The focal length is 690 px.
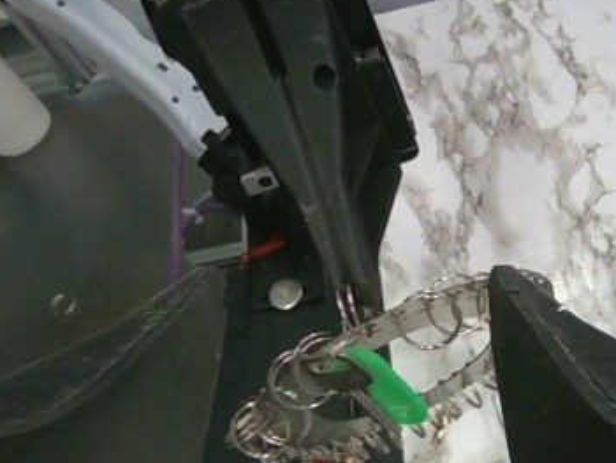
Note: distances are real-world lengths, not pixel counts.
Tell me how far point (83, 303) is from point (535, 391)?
64.8 cm

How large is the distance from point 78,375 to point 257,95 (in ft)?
0.552

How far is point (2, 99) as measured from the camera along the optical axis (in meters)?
0.774

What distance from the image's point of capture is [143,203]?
739 mm

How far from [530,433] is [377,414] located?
14.2cm

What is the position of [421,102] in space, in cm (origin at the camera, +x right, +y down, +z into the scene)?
(11.8, -13.4, 70.5)

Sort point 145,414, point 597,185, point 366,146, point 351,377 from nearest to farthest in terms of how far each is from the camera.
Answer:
point 145,414 → point 351,377 → point 366,146 → point 597,185

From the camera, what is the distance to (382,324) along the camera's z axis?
0.768 ft

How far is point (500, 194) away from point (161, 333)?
0.556 metres

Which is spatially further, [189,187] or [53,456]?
[189,187]

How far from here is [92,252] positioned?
2.380 feet

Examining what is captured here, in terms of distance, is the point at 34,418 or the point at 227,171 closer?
the point at 34,418

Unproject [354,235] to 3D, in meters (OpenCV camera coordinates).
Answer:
(0.016, 0.001, 0.238)

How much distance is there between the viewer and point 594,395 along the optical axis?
0.076 meters

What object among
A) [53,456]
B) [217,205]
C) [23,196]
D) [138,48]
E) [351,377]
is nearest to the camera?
[53,456]

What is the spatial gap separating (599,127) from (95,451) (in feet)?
2.080

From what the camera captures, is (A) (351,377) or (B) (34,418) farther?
(A) (351,377)

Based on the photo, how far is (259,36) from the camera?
0.806 ft

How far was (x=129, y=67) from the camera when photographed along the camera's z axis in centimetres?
53.8

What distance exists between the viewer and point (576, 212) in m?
0.592

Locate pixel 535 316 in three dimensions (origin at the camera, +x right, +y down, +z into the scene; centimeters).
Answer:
(3.6, 1.3, 10.6)

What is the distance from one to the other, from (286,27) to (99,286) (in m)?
0.515

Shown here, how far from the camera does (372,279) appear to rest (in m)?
0.240
